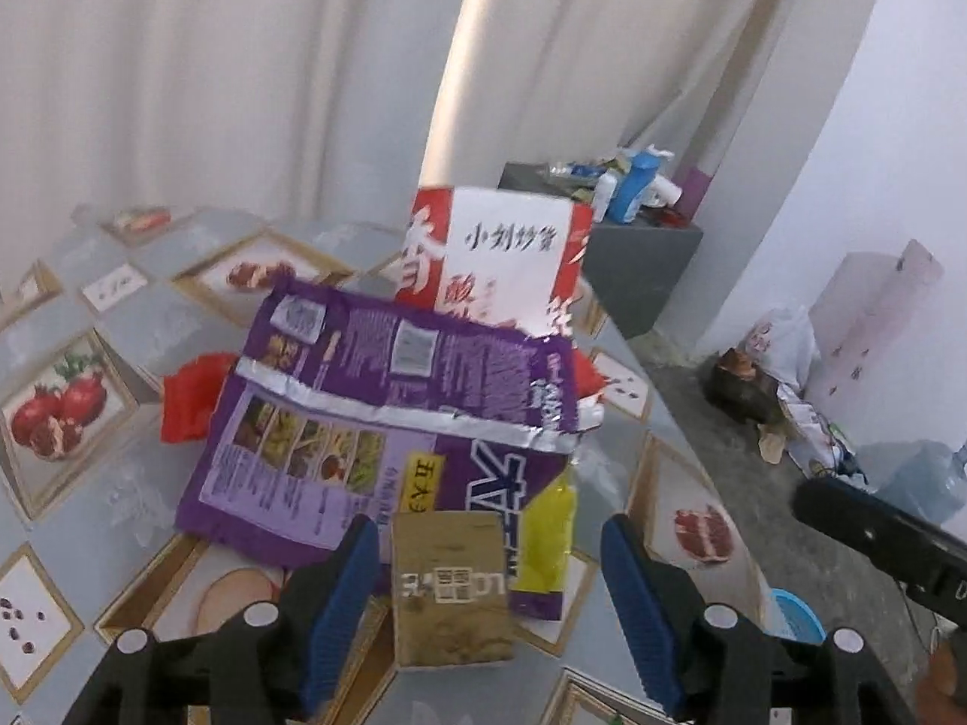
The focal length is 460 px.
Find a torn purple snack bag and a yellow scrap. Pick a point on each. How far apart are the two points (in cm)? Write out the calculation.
Torn purple snack bag: at (364, 427), depth ~ 24.8 cm
Yellow scrap: at (548, 533), depth ~ 24.2 cm
Offset in the image plane ~ 11.5 cm
Depth offset = 24.8 - 24.2 = 0.6 cm
Total distance = sqrt(offset in the image plane**2 + depth offset**2) = sqrt(11.5**2 + 0.6**2) = 11.5 cm
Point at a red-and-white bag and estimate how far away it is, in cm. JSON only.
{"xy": [507, 258], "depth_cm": 31.1}
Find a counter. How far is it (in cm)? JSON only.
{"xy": [109, 330], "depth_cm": 27.3}
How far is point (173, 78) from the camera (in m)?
0.572
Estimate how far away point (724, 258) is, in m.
1.181
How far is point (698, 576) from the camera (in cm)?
27.4
